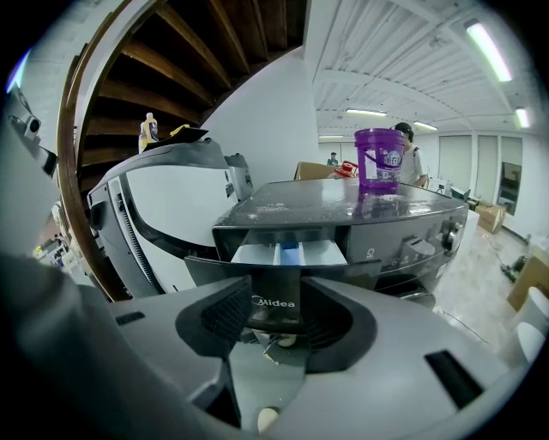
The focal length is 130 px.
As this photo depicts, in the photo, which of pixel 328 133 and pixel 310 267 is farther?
pixel 328 133

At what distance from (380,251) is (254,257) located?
18.8 centimetres

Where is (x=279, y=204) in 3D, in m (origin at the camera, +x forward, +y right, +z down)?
(0.258, 0.007, -0.024)

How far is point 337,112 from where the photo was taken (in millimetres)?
3091

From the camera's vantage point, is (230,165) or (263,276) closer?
(263,276)

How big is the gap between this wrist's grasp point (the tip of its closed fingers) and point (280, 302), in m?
0.042

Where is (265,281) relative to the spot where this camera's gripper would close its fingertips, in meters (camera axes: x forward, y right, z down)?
(0.010, -0.003, 0.009)

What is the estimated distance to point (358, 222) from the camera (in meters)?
0.152

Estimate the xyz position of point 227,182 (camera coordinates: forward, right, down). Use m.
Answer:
(0.570, -0.222, -0.158)

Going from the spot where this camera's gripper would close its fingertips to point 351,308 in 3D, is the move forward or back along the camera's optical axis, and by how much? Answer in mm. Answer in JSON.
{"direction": "back", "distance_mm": 46}

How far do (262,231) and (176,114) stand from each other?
1556 mm

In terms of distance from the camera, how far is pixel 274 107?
126.8cm

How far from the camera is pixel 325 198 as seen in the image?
0.264 metres

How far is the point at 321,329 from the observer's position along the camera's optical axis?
0.274 feet

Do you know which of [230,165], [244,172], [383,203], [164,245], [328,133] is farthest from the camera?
[328,133]

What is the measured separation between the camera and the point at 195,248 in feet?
1.272

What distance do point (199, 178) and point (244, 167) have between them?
0.922 metres

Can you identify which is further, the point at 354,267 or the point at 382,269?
the point at 382,269

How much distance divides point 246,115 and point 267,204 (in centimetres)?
158.1

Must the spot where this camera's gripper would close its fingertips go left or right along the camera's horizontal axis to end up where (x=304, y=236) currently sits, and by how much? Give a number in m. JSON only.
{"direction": "right", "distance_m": 0.045}

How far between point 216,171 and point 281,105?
1436 millimetres

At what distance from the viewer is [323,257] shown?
0.169 metres

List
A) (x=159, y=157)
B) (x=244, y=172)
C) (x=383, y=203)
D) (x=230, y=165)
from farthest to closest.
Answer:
(x=244, y=172), (x=230, y=165), (x=159, y=157), (x=383, y=203)

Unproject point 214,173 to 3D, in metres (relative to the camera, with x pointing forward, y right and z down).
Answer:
(0.437, -0.226, -0.160)

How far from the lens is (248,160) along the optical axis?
57.11 inches

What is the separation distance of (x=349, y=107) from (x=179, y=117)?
4.162m

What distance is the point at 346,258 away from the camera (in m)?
0.167
